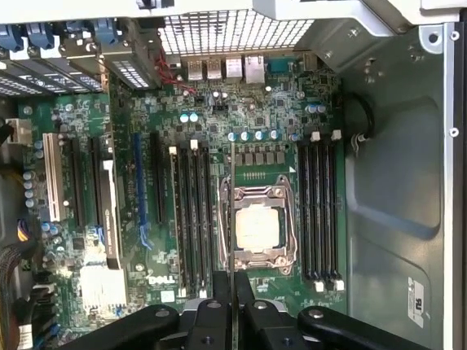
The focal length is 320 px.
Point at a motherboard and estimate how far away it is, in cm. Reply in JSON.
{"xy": [133, 177], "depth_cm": 29.8}
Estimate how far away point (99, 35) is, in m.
0.197
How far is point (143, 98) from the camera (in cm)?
31.6
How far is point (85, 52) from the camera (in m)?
0.206
